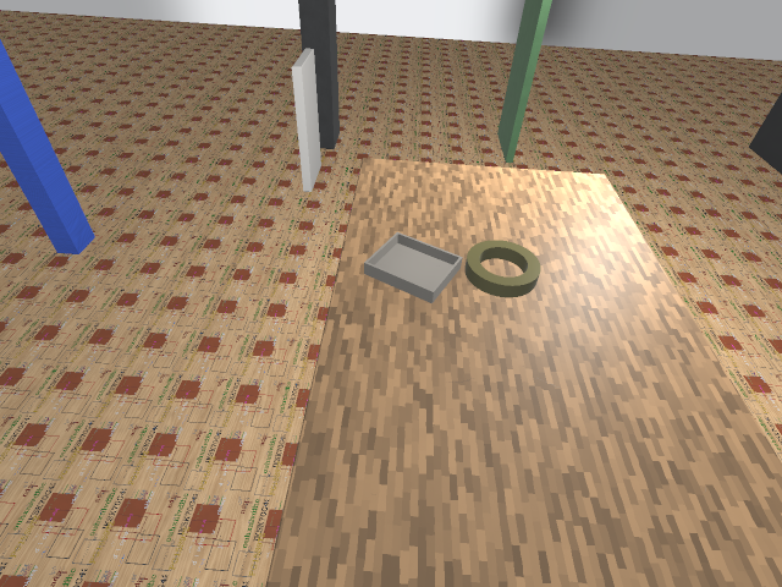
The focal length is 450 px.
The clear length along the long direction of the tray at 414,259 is 11.4 centimetres.
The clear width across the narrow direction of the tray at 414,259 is 9.3 centimetres.
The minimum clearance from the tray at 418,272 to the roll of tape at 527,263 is 0.7 centimetres.
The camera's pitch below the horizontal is 42 degrees.
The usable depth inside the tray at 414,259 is 1.9 centimetres.
